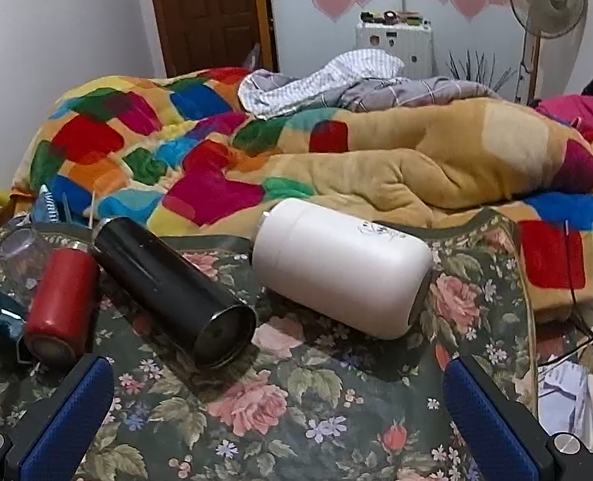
So how far away from us is the cloth at (x=287, y=466) in this picture?
=> 0.236 metres
Tell me: the red flask at (x=62, y=310) or the patchwork quilt at (x=287, y=161), which is nearer the camera?
=> The red flask
What's the distance from my viewpoint to pixel (x=515, y=52)?
=> 1.728 metres
